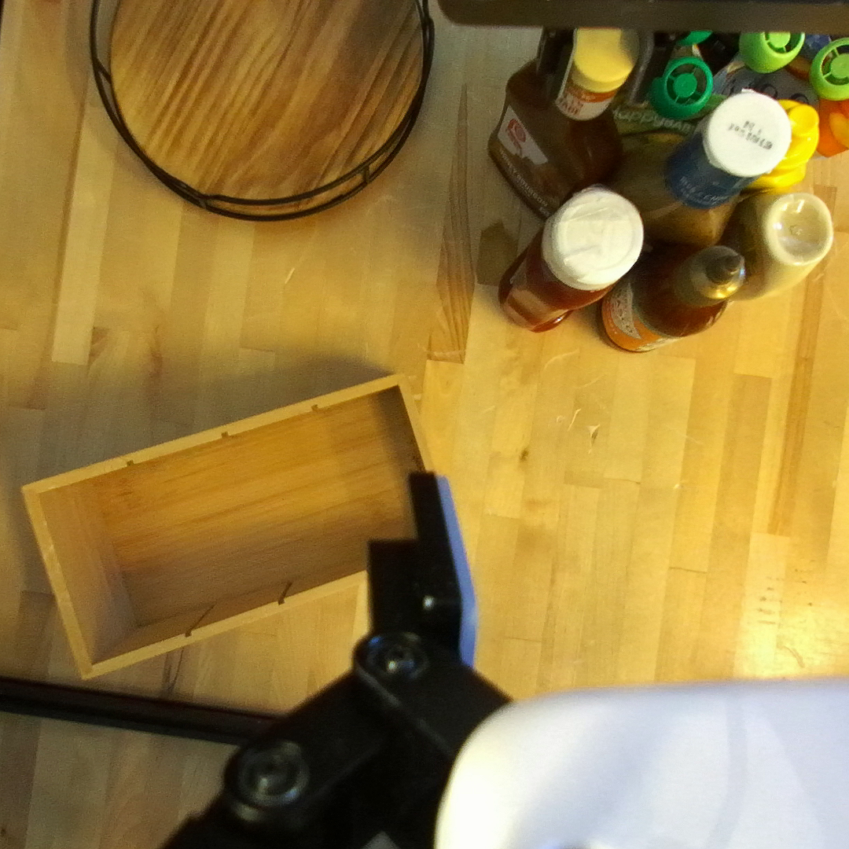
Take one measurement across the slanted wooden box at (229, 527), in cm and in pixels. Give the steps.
Actual size ~ 26.5 cm
Endpoints: (51, 583), (426, 467)
Size in pixels = sqrt((426 - 51)**2 + (583 - 467)**2) = 393 px
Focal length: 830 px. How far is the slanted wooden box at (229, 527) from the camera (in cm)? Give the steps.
Depth = focal length * actual size / size in pixels = 830 * 26.5 / 393 = 56.0 cm
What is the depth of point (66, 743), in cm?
62.3
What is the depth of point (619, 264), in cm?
46.6
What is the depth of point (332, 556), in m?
0.610
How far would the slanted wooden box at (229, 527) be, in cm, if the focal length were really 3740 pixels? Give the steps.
Depth = focal length * actual size / size in pixels = 3740 * 26.5 / 393 = 252.2 cm
